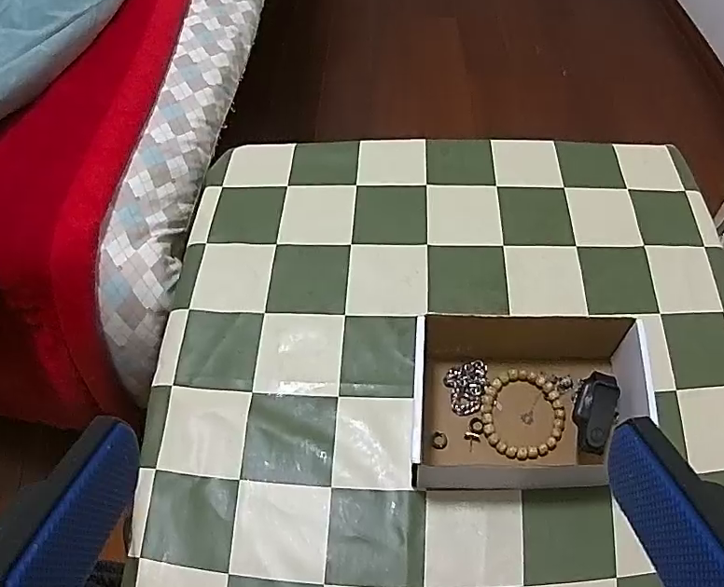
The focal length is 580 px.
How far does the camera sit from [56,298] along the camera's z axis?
0.541 m

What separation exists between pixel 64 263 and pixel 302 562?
371 mm

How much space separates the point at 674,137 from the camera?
4.083ft

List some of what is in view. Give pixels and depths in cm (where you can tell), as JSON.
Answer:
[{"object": "wooden bead bracelet", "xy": [526, 416]}, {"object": "green-and-cream checked tablecloth", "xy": [366, 217], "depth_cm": 58.3}, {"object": "small dark ring", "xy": [439, 441]}, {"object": "crumpled silvery chain", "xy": [467, 385]}, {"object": "black smartwatch", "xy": [594, 413], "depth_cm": 40.5}]

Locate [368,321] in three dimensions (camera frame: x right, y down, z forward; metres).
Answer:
(0.005, 0.026, 0.519)

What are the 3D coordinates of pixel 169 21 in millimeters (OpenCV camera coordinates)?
(-298, -412, 770)

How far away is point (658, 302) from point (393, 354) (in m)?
0.264

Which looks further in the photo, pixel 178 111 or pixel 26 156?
pixel 178 111

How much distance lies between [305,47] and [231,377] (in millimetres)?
1272

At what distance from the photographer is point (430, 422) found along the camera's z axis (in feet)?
1.518

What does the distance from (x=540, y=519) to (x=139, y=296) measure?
433 mm

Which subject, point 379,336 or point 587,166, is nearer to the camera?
point 379,336

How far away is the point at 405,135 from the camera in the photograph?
128.3 cm

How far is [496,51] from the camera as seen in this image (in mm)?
1447

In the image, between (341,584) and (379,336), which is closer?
(341,584)

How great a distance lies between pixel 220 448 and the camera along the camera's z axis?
0.462 m

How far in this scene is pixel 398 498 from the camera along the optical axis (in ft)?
1.418

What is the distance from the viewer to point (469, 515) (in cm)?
42.0
